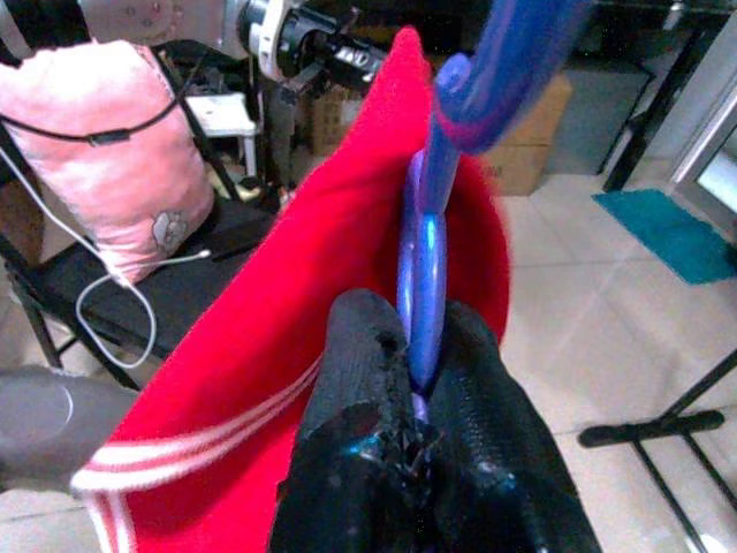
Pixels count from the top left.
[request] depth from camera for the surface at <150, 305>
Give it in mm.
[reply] Approx. 735 millimetres
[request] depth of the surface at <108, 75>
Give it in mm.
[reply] Approx. 647 millimetres
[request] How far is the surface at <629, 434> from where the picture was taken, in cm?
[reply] Approx. 103.0 centimetres
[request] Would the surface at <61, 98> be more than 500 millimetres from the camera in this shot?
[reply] Yes
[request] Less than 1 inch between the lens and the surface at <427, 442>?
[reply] No
